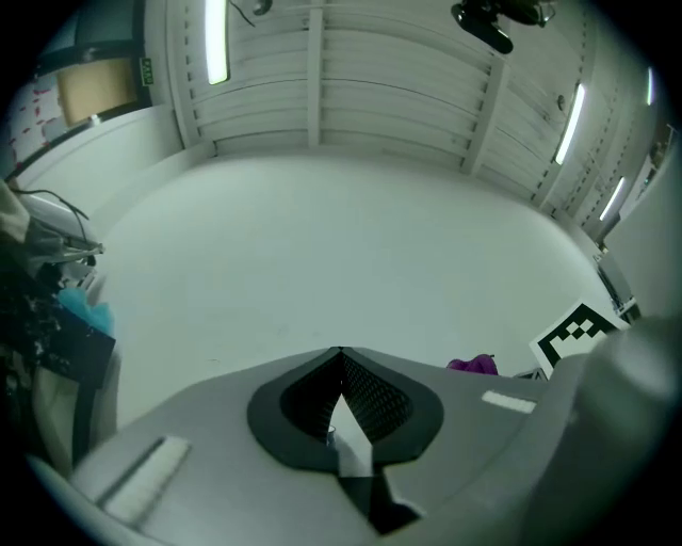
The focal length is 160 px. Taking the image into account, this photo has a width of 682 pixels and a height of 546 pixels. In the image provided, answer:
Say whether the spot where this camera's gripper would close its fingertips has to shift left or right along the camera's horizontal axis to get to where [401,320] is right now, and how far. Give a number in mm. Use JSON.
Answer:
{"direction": "right", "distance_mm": 127}

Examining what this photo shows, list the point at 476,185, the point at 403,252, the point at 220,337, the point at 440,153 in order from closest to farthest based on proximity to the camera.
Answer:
the point at 220,337 < the point at 403,252 < the point at 476,185 < the point at 440,153

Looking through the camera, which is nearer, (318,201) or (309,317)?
(309,317)

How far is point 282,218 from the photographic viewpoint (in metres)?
0.573

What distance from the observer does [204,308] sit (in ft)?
1.046

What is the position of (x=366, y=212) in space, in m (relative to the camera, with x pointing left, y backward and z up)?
(-0.101, -0.632, 0.240)

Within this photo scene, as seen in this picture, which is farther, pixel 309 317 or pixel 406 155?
pixel 406 155

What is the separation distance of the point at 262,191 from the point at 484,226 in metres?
1.186

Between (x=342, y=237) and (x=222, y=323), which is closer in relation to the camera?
(x=222, y=323)

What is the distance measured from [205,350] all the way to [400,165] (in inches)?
66.51

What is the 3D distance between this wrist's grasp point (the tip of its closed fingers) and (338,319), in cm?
23.3

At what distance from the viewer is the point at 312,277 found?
406mm

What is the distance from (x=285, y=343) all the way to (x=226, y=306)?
0.177m

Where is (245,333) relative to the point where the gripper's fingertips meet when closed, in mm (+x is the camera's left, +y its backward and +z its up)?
(209, -188, -77)

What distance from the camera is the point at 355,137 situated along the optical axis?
4.959ft

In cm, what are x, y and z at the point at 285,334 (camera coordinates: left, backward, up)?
(11.5, -30.7, -12.9)

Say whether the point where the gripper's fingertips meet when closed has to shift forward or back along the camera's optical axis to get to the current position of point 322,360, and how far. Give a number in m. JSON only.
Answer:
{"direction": "back", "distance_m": 0.020}

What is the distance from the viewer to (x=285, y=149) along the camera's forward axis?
4.706ft

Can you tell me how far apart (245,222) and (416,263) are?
0.621m

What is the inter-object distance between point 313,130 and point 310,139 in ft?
0.313

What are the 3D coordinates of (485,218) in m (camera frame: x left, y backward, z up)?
(-0.881, -0.763, 0.326)

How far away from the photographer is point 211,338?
277mm

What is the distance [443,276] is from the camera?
1.417ft

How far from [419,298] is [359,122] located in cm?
199.0

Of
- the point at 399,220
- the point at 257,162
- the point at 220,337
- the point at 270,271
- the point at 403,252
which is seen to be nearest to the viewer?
the point at 220,337

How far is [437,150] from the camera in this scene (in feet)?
5.025

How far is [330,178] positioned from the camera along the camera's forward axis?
867 millimetres
